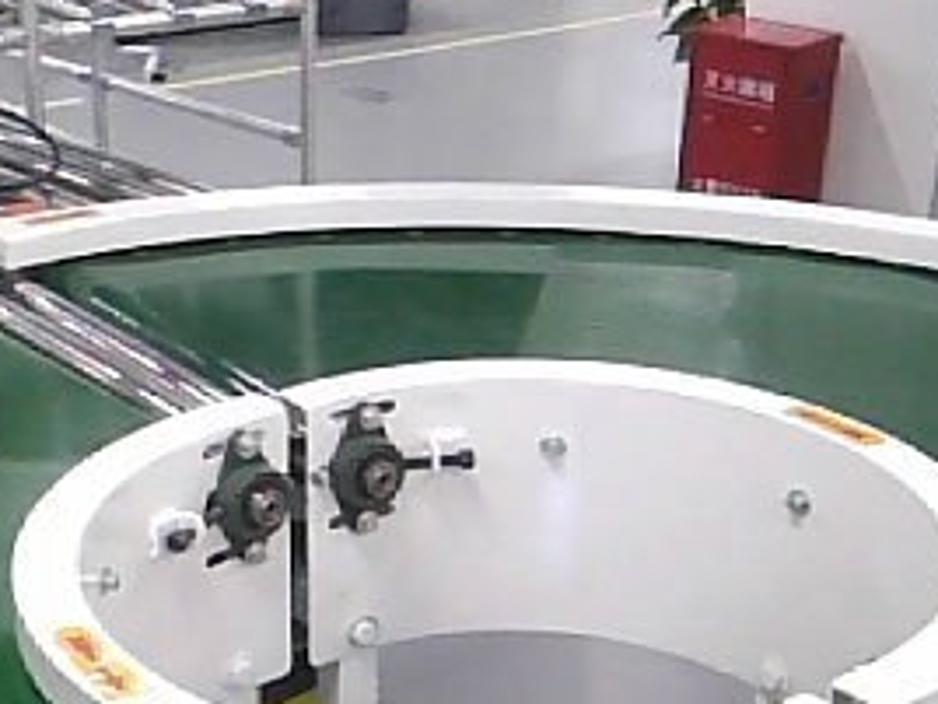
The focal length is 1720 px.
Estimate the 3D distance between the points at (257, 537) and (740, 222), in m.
0.757
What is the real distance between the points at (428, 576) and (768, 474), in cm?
28.9
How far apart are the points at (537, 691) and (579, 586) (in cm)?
112.0
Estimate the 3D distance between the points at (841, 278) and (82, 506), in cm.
95.9
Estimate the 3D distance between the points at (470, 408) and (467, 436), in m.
0.022
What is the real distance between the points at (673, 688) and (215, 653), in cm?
126.0
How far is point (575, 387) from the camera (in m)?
1.356
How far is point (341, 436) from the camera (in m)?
1.327
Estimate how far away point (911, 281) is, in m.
1.741
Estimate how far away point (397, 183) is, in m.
1.857
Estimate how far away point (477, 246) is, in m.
1.840
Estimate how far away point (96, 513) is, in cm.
114.5
